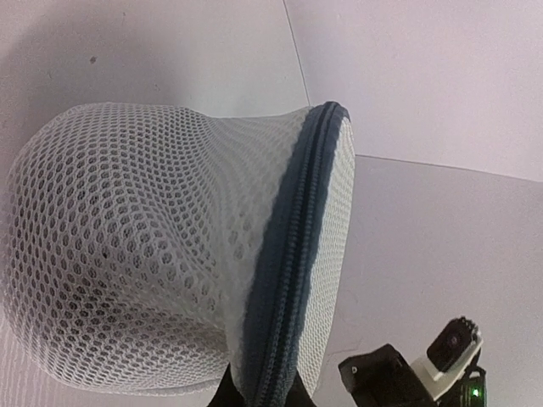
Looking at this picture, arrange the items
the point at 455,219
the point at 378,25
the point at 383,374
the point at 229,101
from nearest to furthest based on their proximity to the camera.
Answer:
the point at 383,374
the point at 229,101
the point at 378,25
the point at 455,219

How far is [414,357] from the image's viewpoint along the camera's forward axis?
2.192 feet

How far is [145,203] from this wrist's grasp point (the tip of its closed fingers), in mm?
66

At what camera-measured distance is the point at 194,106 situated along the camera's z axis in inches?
9.80

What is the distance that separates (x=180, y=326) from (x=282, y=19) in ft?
1.636

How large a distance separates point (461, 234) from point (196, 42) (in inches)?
35.54

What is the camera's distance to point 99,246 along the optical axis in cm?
9.0

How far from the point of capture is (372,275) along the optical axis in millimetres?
797

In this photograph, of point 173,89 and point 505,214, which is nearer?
point 173,89

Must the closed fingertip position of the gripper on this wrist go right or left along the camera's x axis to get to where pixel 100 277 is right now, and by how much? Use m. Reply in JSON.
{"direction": "left", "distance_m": 0.057}

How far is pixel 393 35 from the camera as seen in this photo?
48.9 cm

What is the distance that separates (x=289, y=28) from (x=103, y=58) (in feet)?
1.422

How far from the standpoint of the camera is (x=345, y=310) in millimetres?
776

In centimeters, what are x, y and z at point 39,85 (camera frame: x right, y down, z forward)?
(-11.5, -5.8, 10.9)

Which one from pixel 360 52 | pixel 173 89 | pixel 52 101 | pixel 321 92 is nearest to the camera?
pixel 52 101

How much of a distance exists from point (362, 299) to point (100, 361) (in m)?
0.802

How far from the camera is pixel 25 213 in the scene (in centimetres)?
8.9

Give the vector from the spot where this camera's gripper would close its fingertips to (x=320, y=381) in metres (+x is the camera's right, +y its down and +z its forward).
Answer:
(0.161, 0.474, 0.618)

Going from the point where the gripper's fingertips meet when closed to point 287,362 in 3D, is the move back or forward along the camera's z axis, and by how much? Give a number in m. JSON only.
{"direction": "back", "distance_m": 0.030}

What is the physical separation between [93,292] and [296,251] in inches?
2.96

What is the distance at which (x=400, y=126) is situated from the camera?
2.497 ft

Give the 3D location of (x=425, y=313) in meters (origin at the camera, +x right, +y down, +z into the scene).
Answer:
(0.468, 0.333, 0.711)

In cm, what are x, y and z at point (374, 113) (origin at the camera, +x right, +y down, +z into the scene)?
(30.4, -23.8, 74.0)

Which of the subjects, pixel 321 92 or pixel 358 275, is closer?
pixel 321 92

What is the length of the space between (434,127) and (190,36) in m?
0.740

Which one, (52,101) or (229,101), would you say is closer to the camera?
(52,101)

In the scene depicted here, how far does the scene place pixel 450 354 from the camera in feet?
0.685
